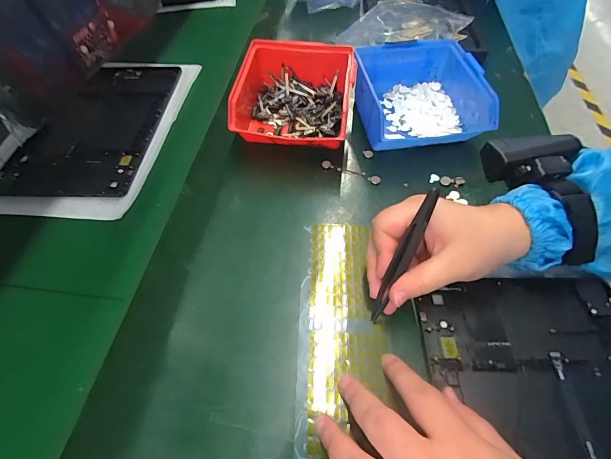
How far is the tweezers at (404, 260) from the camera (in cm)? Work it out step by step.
Edge pixels: (436, 189), (371, 321)
Real span across the line of sight ≈ 11.0 cm
Span in pixels = √((436 - 371)² + (321 - 189)²) = 147 px
Focal length ≈ 360 px
Depth = focal length × real span / span in pixels = 360 × 11.0 / 147 = 26.9 cm
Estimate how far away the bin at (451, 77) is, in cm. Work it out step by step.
Edge pixels: (355, 99), (499, 99)
Real span across the line of sight ≈ 16.2 cm
Span in pixels = 499 - 355 = 144 px
Depth = focal length × real span / span in pixels = 360 × 16.2 / 144 = 40.5 cm
